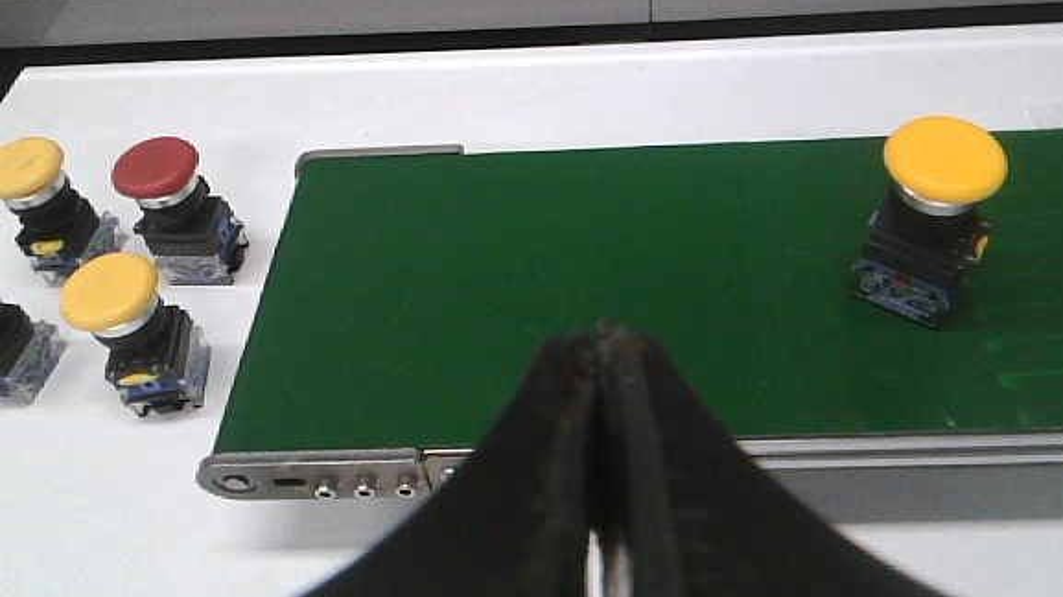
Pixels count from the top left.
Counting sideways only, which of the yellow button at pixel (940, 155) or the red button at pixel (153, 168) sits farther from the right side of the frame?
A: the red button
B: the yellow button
A

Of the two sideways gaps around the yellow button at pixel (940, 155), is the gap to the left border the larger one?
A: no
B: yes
B

